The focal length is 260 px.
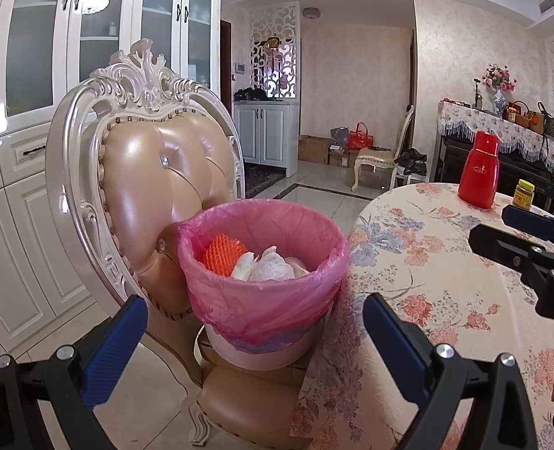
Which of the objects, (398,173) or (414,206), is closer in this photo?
(414,206)

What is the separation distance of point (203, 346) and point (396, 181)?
2.708 m

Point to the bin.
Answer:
[263, 280]

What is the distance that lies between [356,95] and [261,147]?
1.822 metres

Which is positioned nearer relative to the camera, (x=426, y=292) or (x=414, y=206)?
(x=426, y=292)

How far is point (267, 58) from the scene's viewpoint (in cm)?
307.0

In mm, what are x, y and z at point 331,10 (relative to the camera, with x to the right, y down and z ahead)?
(853, -3027, 2735)

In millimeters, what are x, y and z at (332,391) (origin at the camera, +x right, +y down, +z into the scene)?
(89, 250, 331)

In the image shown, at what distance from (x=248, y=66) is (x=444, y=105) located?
2623mm

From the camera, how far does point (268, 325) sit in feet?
0.978

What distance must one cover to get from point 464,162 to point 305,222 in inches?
90.11

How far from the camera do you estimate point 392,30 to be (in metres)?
2.890

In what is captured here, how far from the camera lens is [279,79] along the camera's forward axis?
3142 mm

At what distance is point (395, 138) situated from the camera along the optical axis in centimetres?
362.8

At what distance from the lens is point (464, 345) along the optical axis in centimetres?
22.6

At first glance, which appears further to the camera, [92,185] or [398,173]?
[398,173]

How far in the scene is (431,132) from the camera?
2310 millimetres

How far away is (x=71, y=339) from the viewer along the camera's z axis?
900 millimetres
